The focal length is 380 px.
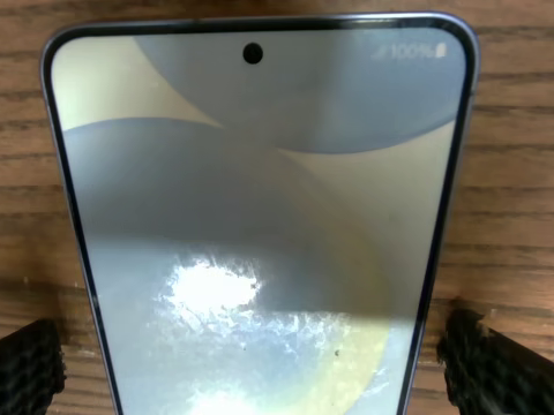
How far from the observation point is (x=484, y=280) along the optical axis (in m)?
0.095

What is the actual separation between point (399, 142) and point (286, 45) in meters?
0.030

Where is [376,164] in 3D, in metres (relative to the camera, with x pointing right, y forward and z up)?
(0.021, 0.081, 0.009)

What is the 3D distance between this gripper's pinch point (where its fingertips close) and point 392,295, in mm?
40

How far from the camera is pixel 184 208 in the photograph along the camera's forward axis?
0.271 feet

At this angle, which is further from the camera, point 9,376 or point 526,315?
point 526,315

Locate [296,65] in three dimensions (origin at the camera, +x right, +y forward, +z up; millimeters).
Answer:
(3, 72, 27)

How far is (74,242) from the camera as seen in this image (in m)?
0.084

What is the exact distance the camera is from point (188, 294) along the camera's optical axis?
0.091 meters

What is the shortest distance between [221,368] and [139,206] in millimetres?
50

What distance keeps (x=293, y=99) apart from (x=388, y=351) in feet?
0.227

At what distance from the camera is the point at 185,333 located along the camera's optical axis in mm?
95

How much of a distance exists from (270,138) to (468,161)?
4.2 cm

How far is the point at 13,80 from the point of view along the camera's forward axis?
70 mm

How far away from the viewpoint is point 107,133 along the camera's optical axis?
7.5 centimetres

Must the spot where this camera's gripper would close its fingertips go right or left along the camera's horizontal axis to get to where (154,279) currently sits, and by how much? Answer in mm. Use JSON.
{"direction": "left", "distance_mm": 20}

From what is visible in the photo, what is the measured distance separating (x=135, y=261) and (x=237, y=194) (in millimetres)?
30

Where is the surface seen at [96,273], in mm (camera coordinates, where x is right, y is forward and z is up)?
(-44, 88, -16)

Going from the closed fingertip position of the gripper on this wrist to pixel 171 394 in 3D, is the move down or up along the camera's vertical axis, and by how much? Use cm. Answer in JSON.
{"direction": "down", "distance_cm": 1.9}

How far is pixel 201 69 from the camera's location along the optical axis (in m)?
0.072

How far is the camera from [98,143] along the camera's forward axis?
0.076m

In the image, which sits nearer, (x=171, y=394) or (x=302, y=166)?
(x=302, y=166)

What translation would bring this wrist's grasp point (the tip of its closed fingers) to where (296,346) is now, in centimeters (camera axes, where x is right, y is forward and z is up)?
(1.5, 0.4, -0.2)

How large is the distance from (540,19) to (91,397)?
0.139 m

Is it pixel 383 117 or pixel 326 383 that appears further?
pixel 326 383
